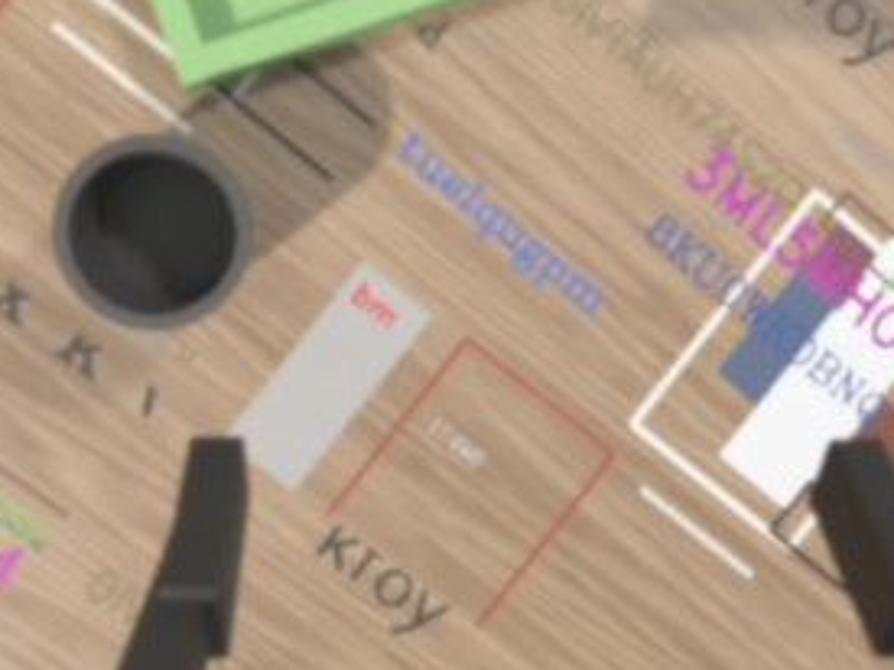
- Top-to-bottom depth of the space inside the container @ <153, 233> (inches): 1.2 in
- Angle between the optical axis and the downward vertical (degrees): 12°
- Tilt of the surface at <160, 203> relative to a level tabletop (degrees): 0°
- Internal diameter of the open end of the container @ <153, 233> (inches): 1.2 in
